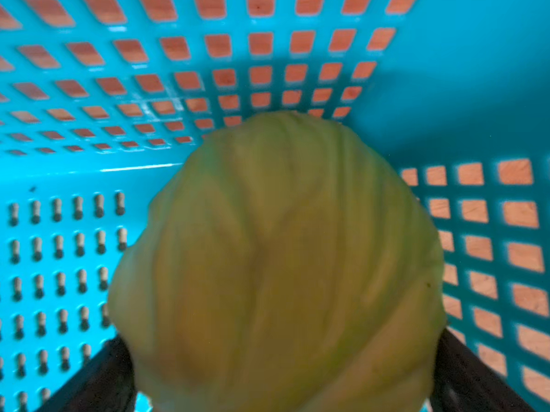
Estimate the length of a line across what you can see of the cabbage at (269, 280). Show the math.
True size ≈ 8.8 cm
Edges: (112, 280), (440, 280)
Apparent size = 440 - 112 = 328 px
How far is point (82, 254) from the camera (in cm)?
14.2
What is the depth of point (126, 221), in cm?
14.2
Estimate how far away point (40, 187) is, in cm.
13.9
